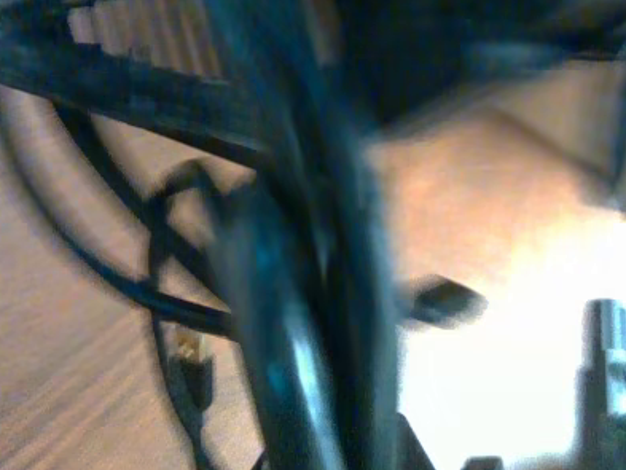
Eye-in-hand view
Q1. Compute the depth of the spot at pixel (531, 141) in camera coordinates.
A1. 778 mm.

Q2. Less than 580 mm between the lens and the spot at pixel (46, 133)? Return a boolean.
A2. True

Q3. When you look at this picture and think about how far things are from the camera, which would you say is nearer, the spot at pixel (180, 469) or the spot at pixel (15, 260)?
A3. The spot at pixel (180, 469).

